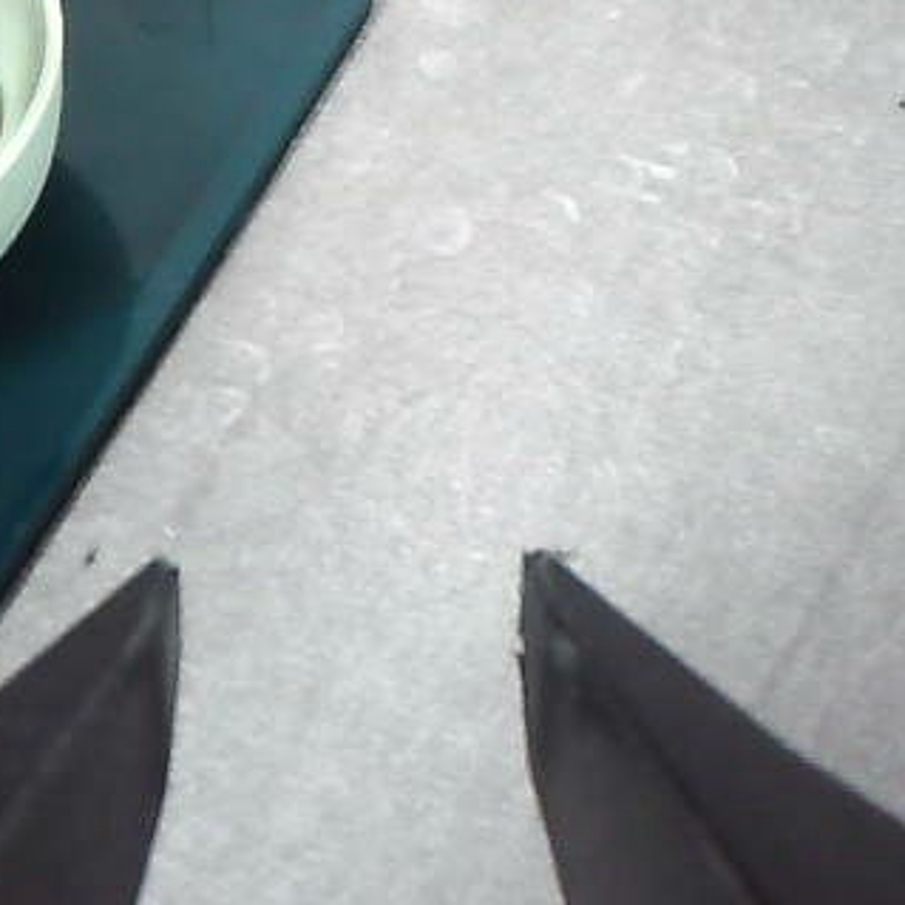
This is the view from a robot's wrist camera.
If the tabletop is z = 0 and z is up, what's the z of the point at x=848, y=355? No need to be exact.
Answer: about 0 cm
